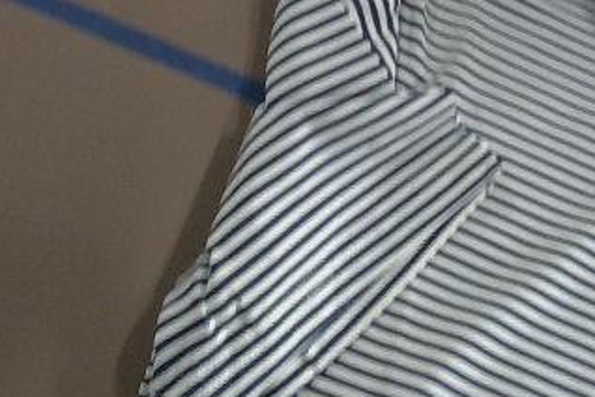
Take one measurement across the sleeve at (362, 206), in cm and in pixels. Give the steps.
Actual span ≈ 9.0 cm
Edge pixels: (237, 164), (448, 236)
Apparent span = √((448 − 237)² + (236 − 164)²) = 223 px
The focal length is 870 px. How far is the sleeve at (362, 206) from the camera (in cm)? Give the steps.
Distance = focal length × actual span / apparent span = 870 × 9.0 / 223 = 35.1 cm
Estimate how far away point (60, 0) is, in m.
0.35
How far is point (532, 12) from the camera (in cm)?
39.8
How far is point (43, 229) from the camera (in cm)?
32.0
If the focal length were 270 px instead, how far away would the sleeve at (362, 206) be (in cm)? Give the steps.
Distance = focal length × actual span / apparent span = 270 × 9.0 / 223 = 10.9 cm
